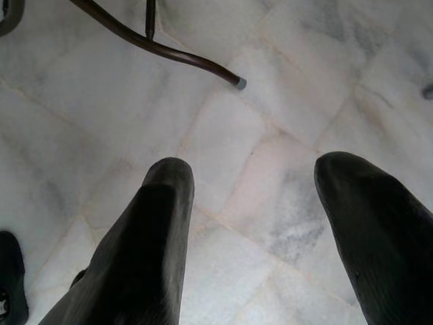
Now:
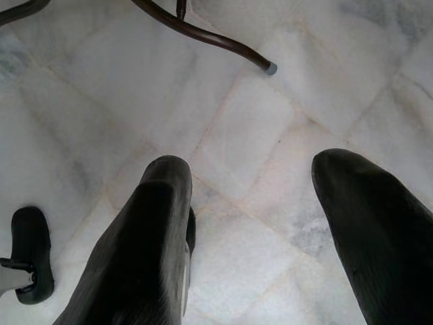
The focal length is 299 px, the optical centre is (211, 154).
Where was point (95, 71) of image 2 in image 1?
[67, 91]
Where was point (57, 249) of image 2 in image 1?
[31, 274]
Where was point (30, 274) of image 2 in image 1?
[2, 302]
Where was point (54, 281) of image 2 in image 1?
[28, 308]
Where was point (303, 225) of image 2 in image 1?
[279, 234]
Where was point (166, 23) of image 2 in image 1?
[136, 43]
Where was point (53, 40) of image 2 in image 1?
[23, 61]
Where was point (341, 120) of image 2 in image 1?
[309, 130]
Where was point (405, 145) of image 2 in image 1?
[370, 151]
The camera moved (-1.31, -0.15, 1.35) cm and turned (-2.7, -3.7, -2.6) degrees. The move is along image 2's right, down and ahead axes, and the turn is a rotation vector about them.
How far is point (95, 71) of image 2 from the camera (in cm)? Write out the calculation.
Match in image 1: (67, 91)
Lens distortion: small
With the camera's turn undone = (67, 91) rotated by (2.7, 3.7, 2.6) degrees = (92, 72)
Parallax in x = 92 - 95 = -3 px, too small to triangulate
Depth by eye: about 65.6 cm
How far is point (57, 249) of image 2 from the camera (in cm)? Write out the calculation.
Match in image 1: (31, 274)
Lens distortion: small
With the camera's turn undone = (31, 274) rotated by (2.7, 3.7, 2.6) degrees = (54, 247)
Parallax in x = 54 - 57 = -3 px, too small to triangulate
Depth by eye: about 63.5 cm
